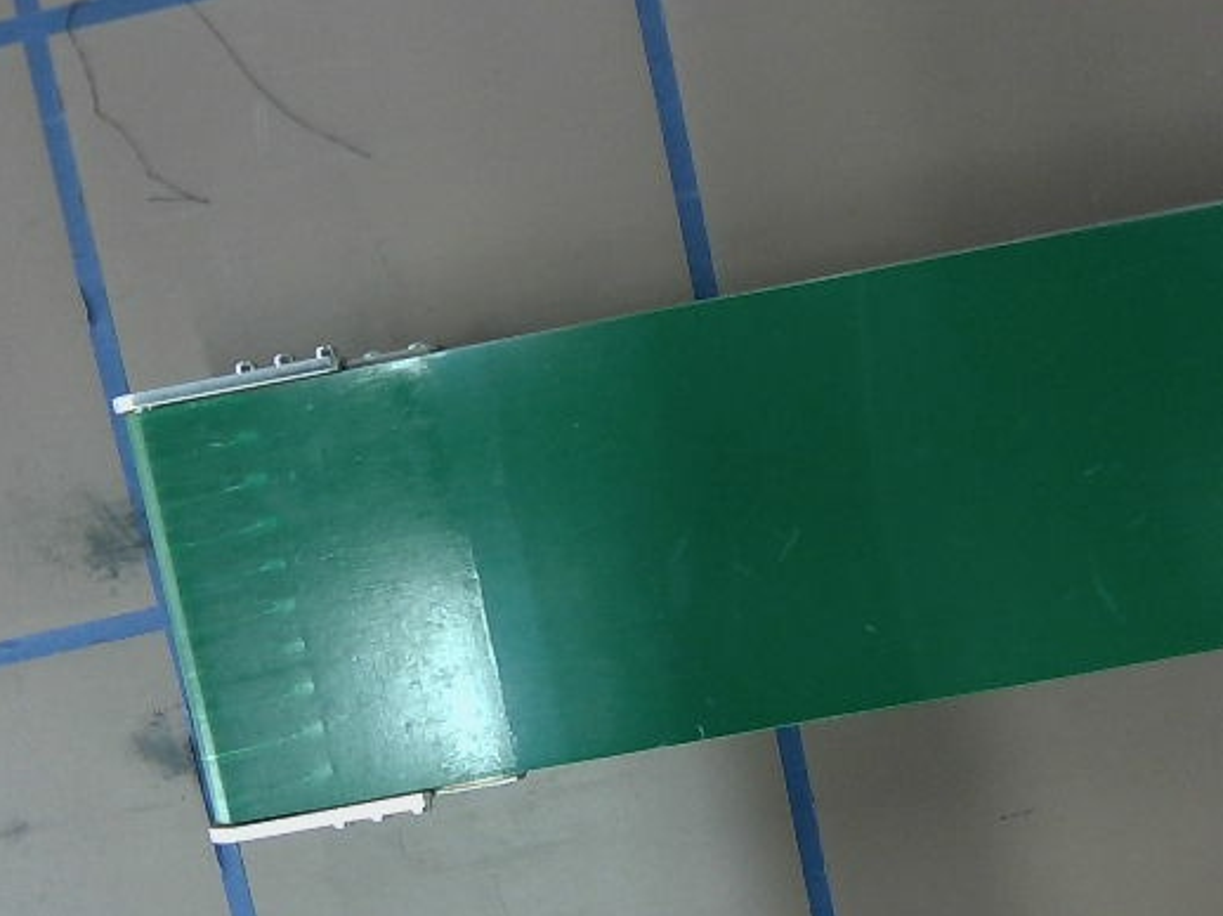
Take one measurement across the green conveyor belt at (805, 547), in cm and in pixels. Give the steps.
Real size ≈ 14.8 cm
Edge pixels: (758, 294), (837, 714)
Size in the image = sqrt((837 - 758)^2 + (714 - 294)^2) = 427 px
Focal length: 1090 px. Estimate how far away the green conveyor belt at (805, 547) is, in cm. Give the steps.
Distance = focal length * real size / size in the image = 1090 * 14.8 / 427 = 37.8 cm
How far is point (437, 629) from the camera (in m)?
0.383
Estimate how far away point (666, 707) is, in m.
0.384
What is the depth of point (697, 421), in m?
0.376
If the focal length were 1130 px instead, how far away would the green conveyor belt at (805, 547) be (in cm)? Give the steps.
Distance = focal length * real size / size in the image = 1130 * 14.8 / 427 = 39.2 cm
